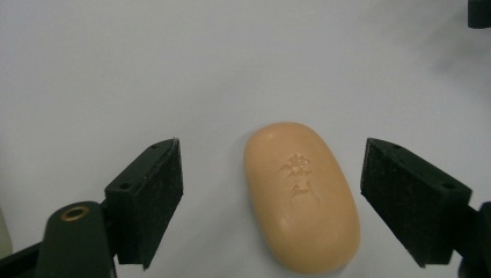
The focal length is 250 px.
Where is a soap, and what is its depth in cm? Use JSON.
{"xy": [302, 200], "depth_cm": 13.4}
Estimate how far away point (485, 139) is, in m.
0.19
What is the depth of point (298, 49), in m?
0.24
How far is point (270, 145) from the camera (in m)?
0.15
